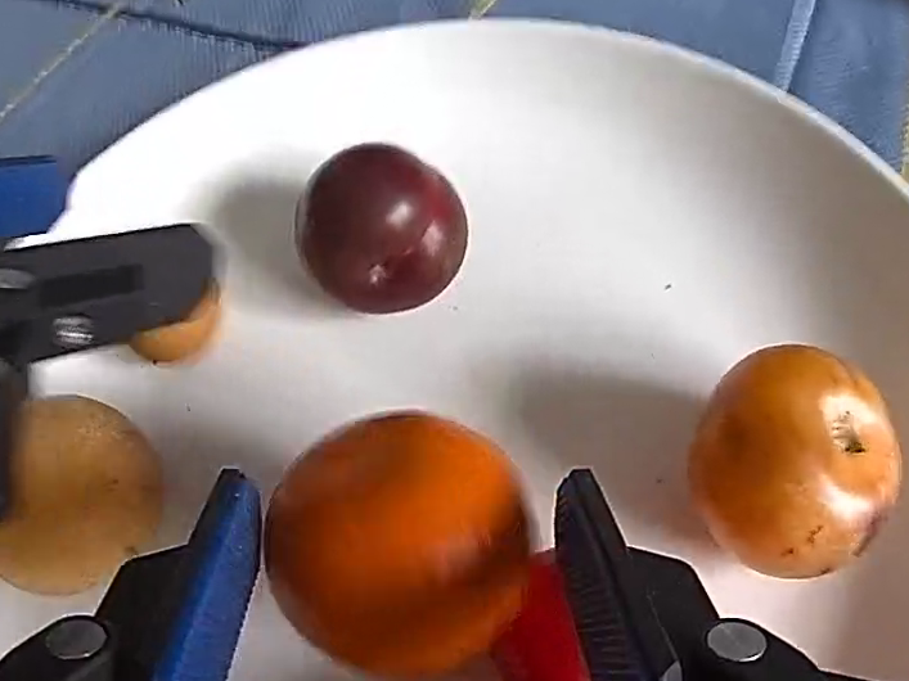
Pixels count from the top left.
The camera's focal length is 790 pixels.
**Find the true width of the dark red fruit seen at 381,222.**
39mm.

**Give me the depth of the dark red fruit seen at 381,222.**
170mm.

